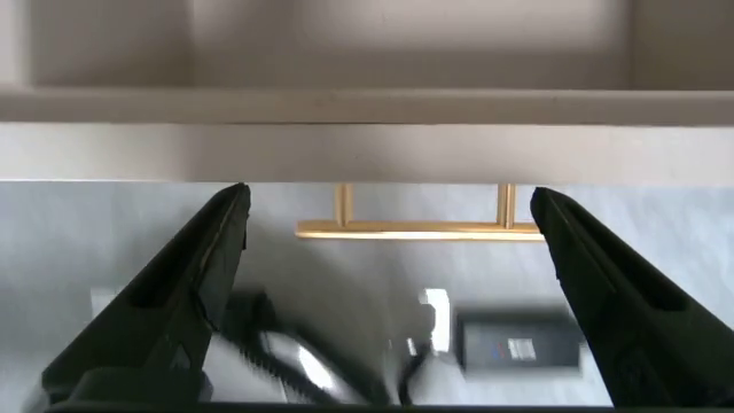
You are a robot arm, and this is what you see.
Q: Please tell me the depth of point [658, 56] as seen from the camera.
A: 233 millimetres
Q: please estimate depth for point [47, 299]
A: 671 millimetres
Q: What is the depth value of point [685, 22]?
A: 220 millimetres
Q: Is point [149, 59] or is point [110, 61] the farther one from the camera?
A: point [149, 59]
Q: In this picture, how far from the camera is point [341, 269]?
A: 645 millimetres
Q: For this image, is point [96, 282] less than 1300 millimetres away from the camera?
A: yes
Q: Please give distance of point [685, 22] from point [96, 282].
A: 837 millimetres
